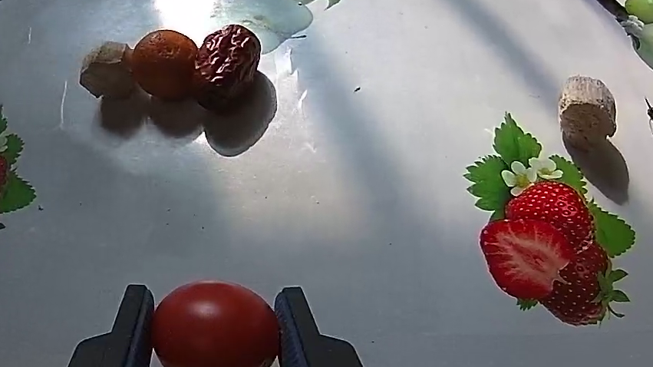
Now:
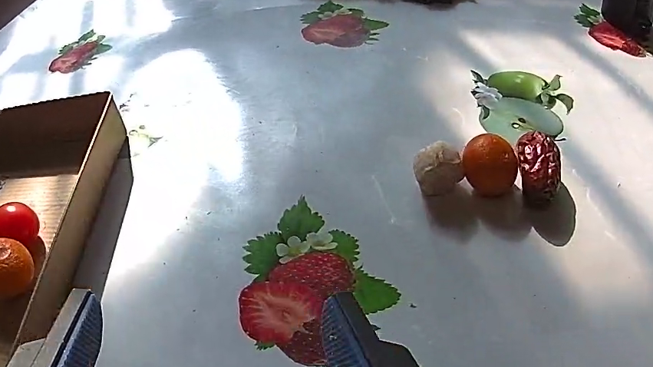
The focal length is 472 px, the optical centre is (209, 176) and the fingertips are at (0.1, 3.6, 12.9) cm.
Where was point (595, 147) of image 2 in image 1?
[343, 45]
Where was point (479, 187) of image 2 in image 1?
[150, 88]
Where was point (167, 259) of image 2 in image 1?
out of view
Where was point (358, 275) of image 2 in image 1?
[10, 176]
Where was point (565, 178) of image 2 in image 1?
[278, 80]
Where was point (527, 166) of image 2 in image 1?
[199, 62]
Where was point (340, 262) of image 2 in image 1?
[2, 164]
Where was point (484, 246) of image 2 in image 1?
[136, 151]
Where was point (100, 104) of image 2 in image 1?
out of view
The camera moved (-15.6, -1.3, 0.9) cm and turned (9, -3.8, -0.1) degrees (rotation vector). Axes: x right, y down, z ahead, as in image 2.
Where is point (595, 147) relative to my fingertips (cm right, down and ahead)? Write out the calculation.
Match in image 1: (343, 45)
Lens distortion: too large to triangulate
Depth ≈ 22.1 cm
Right of the camera ≈ 24.1 cm
Down from the camera ≈ -1.8 cm
From the fingertips = (right, down, depth) − fingertips = (24.1, -1.8, 22.1) − (0.1, 3.6, 12.9) = (24.0, -5.4, 9.2) cm
Between the fingers? no
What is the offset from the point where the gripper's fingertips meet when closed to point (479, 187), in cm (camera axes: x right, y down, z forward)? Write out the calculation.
Match in image 1: (150, 88)
Lens distortion: too large to triangulate
Depth ≈ 21.8 cm
Right of the camera ≈ 14.2 cm
Down from the camera ≈ 0.6 cm
From the fingertips = (right, down, depth) − fingertips = (14.2, 0.6, 21.8) − (0.1, 3.6, 12.9) = (14.1, -3.0, 8.9) cm
Between the fingers? no
